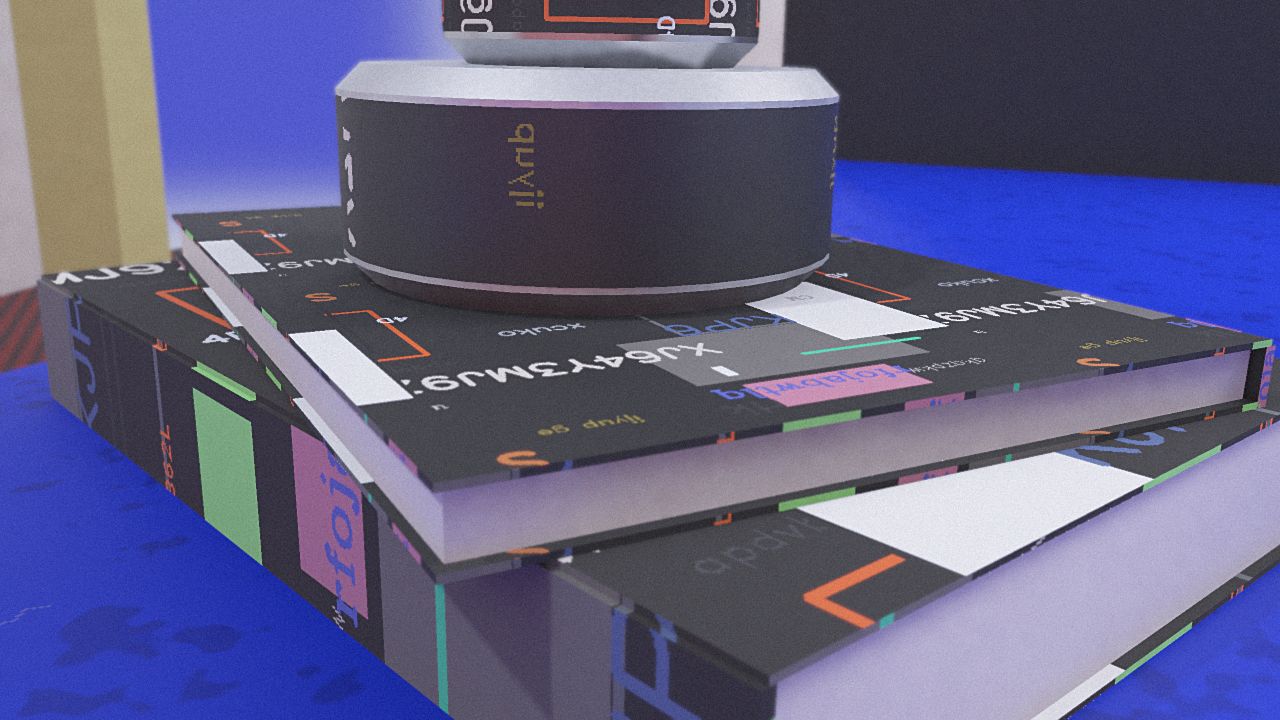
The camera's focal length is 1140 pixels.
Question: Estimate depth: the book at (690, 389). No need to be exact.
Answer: Approximately 13 centimetres.

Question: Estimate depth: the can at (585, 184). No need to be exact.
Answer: Approximately 16 centimetres.

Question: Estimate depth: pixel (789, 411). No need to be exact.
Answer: Approximately 13 centimetres.

